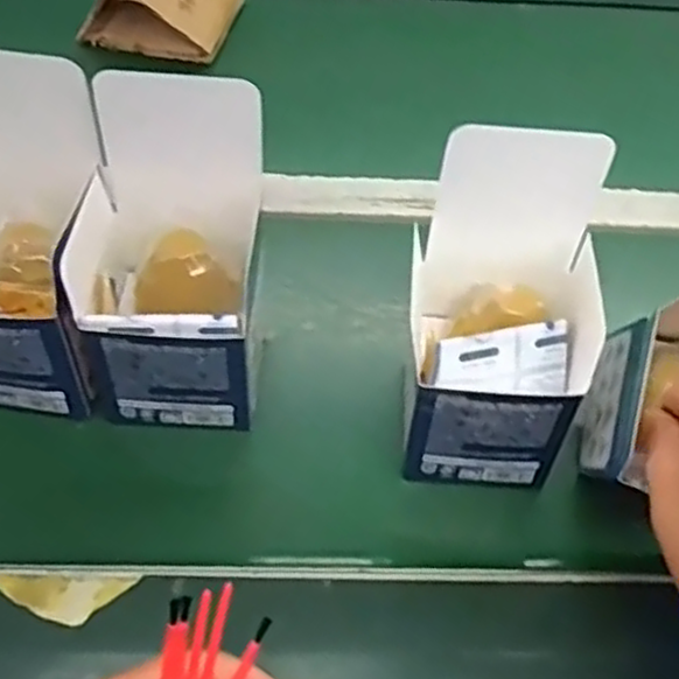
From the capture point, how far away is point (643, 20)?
0.819 metres

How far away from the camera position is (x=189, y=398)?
1.496 ft

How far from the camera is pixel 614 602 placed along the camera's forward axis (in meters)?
0.421

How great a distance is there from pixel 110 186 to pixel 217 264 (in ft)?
0.241

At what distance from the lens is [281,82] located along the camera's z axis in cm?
78.6

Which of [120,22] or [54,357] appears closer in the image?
[54,357]

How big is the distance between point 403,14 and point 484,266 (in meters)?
0.448

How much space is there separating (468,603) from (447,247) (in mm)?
182

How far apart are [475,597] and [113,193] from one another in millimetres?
285

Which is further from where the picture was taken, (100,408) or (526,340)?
(100,408)

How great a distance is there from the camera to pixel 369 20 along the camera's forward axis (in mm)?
788

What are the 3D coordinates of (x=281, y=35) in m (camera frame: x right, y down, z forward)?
(-0.055, -0.288, 0.766)

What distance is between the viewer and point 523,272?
1.452ft

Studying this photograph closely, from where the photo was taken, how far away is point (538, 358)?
425 millimetres

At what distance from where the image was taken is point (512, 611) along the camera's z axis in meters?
0.429

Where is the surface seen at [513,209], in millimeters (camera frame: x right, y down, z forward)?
(88, -66, 414)

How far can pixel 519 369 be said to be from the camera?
16.64 inches

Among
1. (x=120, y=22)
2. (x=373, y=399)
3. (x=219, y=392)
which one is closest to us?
(x=219, y=392)

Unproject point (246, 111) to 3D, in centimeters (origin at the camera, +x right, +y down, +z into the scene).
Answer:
(-4.5, -11.0, 39.5)

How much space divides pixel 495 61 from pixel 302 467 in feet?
1.594

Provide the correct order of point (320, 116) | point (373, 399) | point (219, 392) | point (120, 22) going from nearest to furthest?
1. point (219, 392)
2. point (373, 399)
3. point (120, 22)
4. point (320, 116)

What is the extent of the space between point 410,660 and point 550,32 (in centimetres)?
64.7
